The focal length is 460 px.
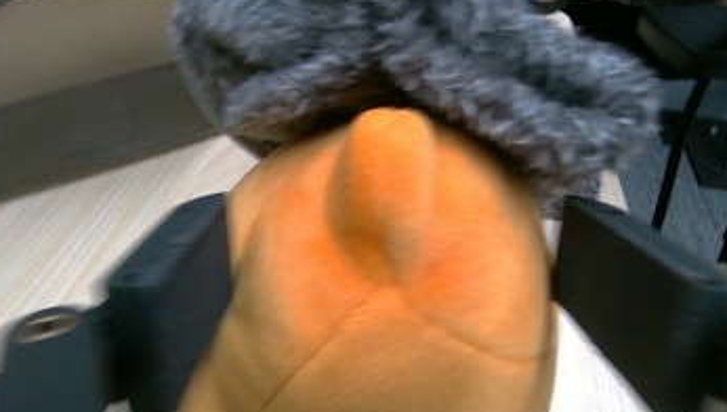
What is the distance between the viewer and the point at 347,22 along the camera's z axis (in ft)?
0.32

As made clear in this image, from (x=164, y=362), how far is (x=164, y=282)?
1.2 centimetres

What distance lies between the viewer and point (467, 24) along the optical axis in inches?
3.61

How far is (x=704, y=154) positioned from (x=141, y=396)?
149.8 cm

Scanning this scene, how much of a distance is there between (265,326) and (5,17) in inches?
8.98

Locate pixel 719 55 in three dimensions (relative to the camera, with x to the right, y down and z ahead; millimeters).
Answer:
(215, -91, 275)

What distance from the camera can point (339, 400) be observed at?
73 millimetres

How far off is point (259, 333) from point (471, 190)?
45 millimetres

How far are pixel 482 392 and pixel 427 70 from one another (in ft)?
0.20

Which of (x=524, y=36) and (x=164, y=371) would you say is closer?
(x=164, y=371)

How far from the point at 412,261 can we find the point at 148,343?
0.136 feet

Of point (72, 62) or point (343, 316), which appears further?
point (72, 62)

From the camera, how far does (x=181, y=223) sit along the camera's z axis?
79 millimetres

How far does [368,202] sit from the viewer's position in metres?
0.08

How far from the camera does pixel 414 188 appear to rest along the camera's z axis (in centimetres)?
7.7

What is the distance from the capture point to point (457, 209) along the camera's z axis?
3.16 inches

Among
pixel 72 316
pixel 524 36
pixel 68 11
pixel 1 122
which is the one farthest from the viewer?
pixel 1 122

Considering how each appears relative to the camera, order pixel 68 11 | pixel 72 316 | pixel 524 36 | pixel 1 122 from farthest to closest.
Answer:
pixel 1 122 → pixel 68 11 → pixel 524 36 → pixel 72 316

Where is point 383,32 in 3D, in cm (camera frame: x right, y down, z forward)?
(0.4, -3.7, 9.5)

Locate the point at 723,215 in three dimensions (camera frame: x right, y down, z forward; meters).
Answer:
(0.865, 0.022, 1.107)

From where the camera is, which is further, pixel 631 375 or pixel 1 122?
pixel 1 122

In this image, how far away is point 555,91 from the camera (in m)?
0.10

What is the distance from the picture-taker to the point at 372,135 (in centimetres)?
8.3
